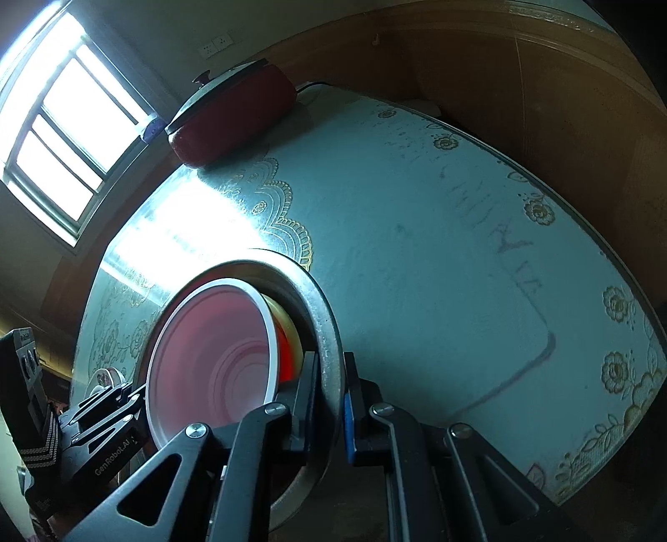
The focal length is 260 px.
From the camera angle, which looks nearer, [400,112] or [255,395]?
[255,395]

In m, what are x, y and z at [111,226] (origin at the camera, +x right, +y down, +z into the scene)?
(-1.419, -0.415, 1.193)

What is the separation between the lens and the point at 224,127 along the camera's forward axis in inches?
15.71

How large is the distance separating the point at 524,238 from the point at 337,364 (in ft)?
0.496

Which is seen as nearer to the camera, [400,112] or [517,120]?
[400,112]

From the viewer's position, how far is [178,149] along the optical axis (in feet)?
1.435

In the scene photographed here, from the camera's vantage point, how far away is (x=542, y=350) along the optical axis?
10.4cm

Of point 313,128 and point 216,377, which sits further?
point 313,128

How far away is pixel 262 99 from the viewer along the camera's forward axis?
387mm

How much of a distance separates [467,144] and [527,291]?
0.165 metres

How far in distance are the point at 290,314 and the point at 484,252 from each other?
0.130m

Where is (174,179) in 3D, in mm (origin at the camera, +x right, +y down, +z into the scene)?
(-450, -324, 605)

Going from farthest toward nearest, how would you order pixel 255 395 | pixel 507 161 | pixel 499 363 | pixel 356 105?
pixel 356 105
pixel 507 161
pixel 255 395
pixel 499 363

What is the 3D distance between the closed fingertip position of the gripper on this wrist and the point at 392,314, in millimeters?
52

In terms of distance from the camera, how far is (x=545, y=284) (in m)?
0.117

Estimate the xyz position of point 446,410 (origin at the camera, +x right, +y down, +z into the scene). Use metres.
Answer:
(0.063, 0.064, 0.116)

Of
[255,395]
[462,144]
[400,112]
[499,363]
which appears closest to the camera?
[499,363]

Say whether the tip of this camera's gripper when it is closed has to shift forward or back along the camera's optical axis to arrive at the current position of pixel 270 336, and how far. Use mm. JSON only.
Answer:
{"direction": "back", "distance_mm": 19}

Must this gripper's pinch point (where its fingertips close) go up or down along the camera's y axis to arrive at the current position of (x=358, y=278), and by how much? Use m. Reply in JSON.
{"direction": "up", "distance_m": 0.045}

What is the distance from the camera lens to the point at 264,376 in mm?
149

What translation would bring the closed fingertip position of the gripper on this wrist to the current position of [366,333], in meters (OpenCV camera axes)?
(0.023, -0.009, 0.029)

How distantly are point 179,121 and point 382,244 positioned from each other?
0.497 meters

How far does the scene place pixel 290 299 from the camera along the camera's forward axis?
0.440 ft

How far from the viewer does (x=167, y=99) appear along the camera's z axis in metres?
0.822

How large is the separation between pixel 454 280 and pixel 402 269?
0.120 ft

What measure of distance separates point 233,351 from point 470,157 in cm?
25.4

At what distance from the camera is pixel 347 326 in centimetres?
16.6
